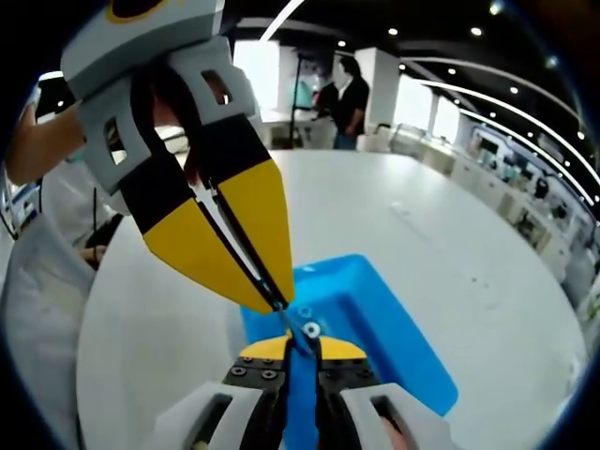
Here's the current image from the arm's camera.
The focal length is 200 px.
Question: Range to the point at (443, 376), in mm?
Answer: 95 mm

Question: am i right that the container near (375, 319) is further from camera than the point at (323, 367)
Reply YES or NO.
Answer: YES

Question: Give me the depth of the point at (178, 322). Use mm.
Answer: 175 mm

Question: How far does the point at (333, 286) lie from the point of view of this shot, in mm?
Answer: 207 mm

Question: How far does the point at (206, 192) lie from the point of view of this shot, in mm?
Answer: 400 mm

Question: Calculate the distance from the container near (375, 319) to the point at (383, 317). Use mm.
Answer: 14 mm

